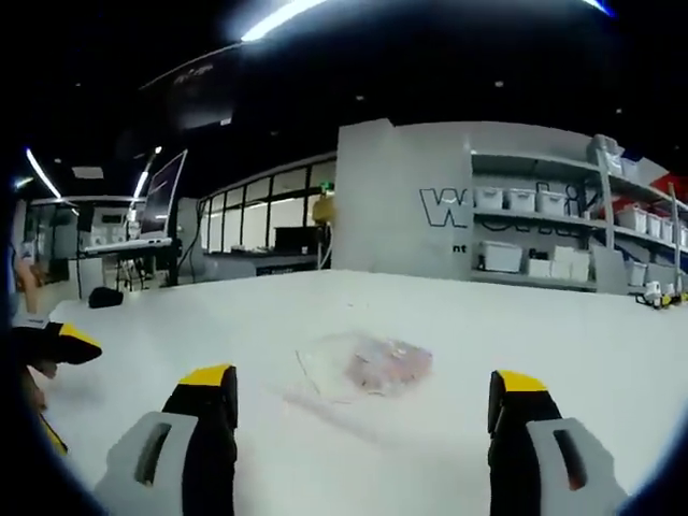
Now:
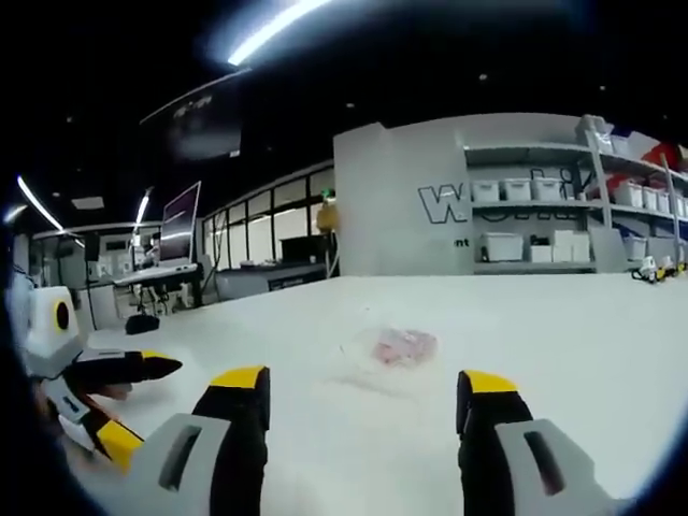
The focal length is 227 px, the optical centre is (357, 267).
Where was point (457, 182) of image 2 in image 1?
[460, 187]
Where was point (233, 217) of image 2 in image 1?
[230, 201]
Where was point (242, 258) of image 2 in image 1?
[234, 242]
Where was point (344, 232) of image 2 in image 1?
[339, 226]
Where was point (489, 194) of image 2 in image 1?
[492, 201]
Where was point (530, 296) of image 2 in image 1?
[535, 309]
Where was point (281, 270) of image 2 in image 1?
[271, 258]
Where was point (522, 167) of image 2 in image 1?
[529, 179]
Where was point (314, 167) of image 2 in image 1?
[316, 157]
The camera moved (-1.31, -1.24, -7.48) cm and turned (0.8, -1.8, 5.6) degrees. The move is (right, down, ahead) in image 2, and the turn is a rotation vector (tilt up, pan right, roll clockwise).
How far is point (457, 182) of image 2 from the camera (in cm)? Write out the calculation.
Match in image 1: (460, 187)
Lens distortion: too large to triangulate
Depth by eye ≈ 259.4 cm
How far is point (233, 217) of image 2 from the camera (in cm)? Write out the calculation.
Match in image 1: (230, 201)
Lens distortion: too large to triangulate
Depth by eye ≈ 531.9 cm
